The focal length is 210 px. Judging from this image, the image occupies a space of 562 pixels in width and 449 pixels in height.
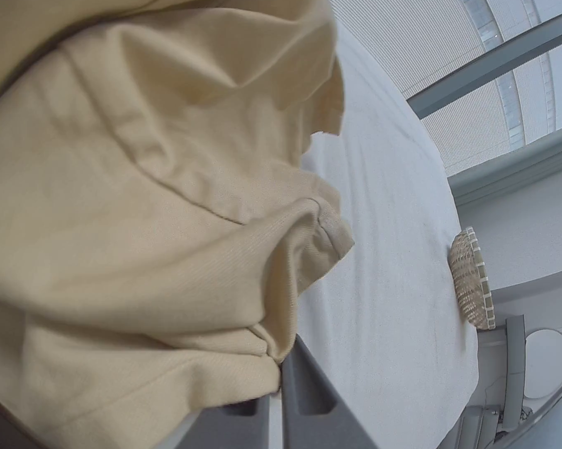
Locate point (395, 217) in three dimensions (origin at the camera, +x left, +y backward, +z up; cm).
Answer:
(-16.0, -28.2, 0.9)

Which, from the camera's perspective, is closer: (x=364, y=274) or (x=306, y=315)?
(x=306, y=315)

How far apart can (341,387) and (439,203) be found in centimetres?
64.4

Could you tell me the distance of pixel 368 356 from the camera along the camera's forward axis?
0.547ft

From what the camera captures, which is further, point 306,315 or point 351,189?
point 351,189

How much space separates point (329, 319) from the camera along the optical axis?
14.6 cm

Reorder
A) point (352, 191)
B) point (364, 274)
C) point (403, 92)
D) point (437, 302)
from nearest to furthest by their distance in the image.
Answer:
point (364, 274)
point (352, 191)
point (437, 302)
point (403, 92)

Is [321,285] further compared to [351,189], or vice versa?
[351,189]

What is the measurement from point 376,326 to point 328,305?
0.079 meters

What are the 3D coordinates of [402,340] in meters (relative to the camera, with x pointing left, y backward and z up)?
(-0.144, -0.215, -0.137)

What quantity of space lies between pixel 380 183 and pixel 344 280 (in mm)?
171

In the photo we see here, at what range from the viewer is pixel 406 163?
419 millimetres

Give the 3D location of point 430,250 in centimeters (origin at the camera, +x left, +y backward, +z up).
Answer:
(-28.4, -36.1, -5.0)

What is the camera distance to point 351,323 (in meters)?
0.163

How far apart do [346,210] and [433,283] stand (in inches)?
10.78

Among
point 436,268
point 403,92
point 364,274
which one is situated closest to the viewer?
point 364,274

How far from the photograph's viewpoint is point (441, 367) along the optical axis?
0.926 feet

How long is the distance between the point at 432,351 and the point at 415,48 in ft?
4.575

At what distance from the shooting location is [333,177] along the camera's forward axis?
20.5 centimetres

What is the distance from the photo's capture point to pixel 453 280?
432 millimetres

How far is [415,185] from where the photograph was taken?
415 mm

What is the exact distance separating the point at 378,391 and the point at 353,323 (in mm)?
83

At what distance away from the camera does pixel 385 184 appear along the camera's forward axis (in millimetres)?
293
